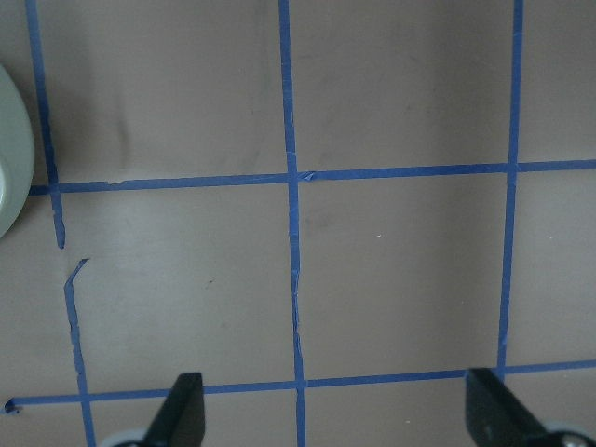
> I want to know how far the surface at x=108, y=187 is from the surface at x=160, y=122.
87 millimetres
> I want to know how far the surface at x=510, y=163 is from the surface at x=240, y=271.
312 millimetres
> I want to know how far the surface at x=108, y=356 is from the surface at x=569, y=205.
536 millimetres
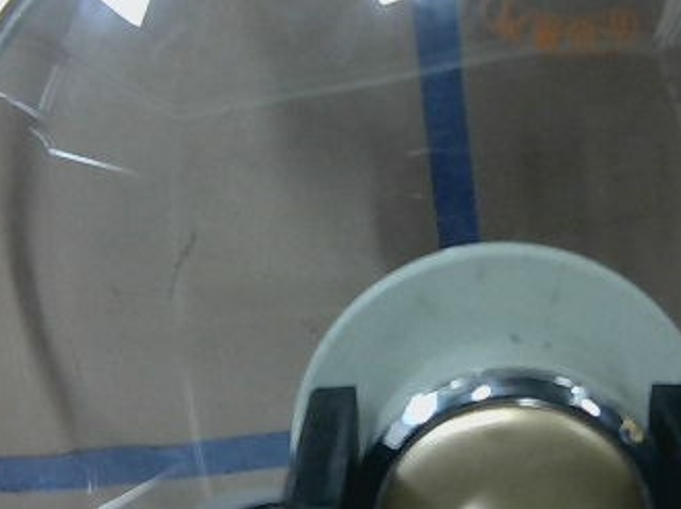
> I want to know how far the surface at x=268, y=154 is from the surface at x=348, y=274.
35 millimetres
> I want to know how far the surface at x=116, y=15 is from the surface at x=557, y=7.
99 millimetres
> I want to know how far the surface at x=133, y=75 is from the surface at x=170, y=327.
63 millimetres
